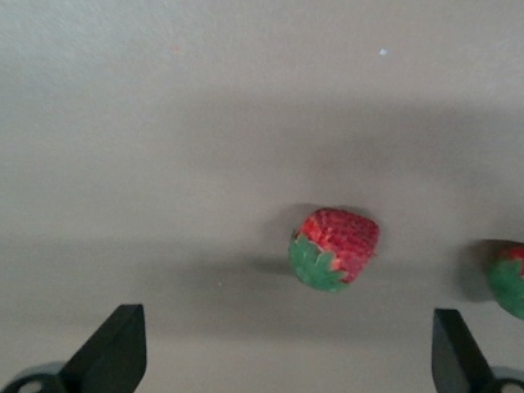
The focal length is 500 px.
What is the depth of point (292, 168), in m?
0.212
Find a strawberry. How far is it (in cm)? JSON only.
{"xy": [332, 245], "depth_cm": 18.7}
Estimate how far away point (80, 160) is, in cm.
20.3
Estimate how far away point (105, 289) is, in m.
0.212
